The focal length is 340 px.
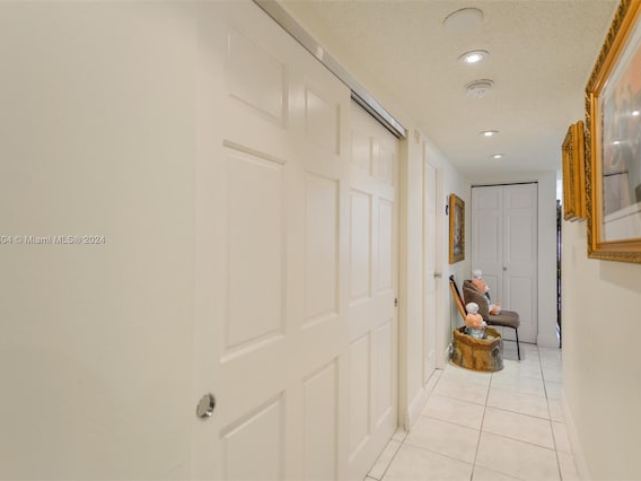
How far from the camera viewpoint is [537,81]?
196 cm

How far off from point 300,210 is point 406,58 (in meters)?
1.02

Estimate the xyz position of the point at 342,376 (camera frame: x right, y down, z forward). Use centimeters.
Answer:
(11, 65, 163)

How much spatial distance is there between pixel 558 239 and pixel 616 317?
3663 mm

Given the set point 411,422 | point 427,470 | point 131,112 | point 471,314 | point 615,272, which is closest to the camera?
point 131,112

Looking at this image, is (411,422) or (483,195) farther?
(483,195)

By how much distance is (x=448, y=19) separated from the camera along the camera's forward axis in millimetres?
1384

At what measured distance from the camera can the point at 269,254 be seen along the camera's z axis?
3.83 feet

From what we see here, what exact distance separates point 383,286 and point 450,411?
1.35 m

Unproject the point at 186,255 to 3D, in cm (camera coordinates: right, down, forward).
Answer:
(-34, 4, 86)

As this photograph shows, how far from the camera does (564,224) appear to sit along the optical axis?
258 centimetres

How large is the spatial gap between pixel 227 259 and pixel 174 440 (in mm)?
471

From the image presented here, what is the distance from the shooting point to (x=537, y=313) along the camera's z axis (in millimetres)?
4394

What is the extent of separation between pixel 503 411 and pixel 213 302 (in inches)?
108

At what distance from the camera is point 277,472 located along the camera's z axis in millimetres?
1200

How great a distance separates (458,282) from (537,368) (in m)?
1.26

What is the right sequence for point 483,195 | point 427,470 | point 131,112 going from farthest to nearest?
point 483,195 → point 427,470 → point 131,112

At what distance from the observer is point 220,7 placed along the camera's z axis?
0.96m

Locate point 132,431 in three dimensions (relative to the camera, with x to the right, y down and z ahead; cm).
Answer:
(-40, 41, 73)

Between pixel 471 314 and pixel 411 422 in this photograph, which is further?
pixel 471 314

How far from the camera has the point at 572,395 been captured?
231 centimetres

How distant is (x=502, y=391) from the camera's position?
3058mm

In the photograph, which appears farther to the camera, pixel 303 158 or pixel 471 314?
pixel 471 314
